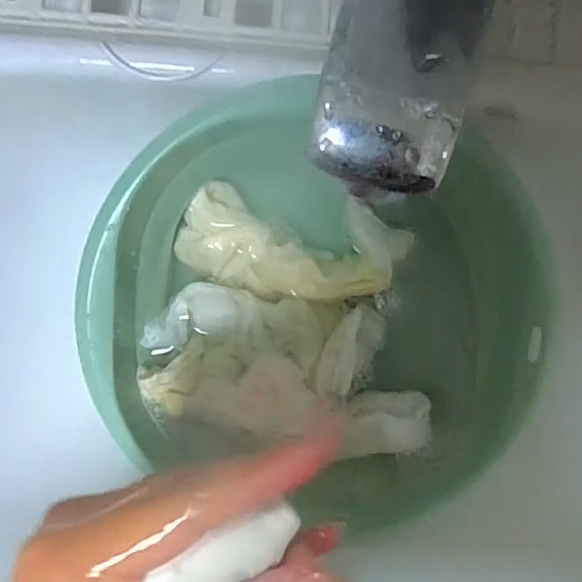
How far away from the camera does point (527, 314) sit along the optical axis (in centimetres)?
32.2

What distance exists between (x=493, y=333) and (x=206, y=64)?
0.217 m

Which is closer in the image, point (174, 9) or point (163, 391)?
point (174, 9)

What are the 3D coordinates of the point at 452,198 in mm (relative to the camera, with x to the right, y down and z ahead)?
(95, -54, 342)

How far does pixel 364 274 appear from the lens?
1.148 feet

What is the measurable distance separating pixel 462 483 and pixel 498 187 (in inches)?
6.95

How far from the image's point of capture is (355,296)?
1.169 feet

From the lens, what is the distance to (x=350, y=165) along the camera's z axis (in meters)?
0.166

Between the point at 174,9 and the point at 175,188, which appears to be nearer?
the point at 174,9

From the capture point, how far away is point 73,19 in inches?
8.16

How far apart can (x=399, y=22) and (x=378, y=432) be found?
9.93 inches

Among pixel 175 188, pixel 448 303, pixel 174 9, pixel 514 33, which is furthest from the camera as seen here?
pixel 448 303

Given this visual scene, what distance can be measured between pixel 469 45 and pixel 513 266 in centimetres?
18.8

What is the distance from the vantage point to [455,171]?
1.092 ft

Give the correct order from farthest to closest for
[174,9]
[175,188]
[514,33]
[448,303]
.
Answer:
[448,303], [175,188], [514,33], [174,9]

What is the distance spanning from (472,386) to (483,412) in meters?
0.017

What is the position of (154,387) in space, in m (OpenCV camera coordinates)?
(-0.077, 0.054, 0.329)

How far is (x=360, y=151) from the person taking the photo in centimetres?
16.5

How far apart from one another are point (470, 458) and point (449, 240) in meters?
0.131

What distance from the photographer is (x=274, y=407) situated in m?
0.337

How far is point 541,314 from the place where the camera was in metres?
0.316

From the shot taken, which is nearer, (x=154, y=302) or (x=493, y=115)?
(x=493, y=115)

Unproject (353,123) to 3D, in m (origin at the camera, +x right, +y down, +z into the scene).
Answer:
(0.017, -0.047, 0.162)
